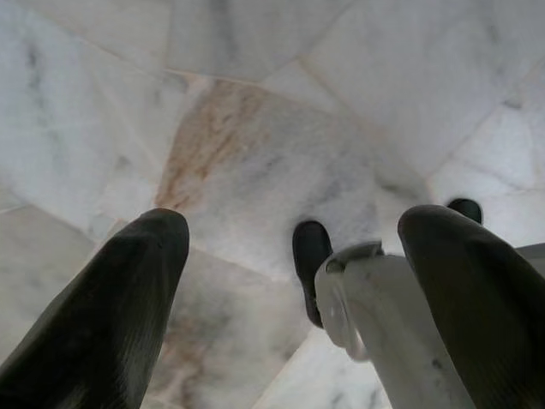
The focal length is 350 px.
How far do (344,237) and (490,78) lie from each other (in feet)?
1.23

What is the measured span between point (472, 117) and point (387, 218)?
0.754 feet

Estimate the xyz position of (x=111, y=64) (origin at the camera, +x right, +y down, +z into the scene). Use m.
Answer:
(-0.286, -0.249, 0.617)

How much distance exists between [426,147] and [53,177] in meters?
0.68

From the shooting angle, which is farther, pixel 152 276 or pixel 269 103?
pixel 269 103

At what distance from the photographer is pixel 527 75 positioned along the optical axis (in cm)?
59.5

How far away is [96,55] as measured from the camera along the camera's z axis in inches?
24.29

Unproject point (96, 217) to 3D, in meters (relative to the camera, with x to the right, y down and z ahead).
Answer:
(-0.330, 0.024, 0.651)

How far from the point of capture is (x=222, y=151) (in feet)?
2.05

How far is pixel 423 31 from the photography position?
1.945ft

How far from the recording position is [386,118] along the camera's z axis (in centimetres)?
60.8

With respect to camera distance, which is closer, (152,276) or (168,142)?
(152,276)

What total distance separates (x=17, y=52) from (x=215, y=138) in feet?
1.27

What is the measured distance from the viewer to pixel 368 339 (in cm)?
21.9

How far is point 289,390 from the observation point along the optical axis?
66.2cm

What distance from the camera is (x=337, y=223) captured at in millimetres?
630

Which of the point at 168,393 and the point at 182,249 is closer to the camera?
the point at 182,249

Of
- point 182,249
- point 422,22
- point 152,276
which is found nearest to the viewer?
point 152,276

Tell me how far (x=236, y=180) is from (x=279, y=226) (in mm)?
115

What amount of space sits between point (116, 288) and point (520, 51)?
0.75 meters

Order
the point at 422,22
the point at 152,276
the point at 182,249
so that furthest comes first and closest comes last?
the point at 422,22
the point at 182,249
the point at 152,276

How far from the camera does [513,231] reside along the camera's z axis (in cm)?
62.3

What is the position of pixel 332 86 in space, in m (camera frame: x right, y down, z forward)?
(0.105, -0.206, 0.605)
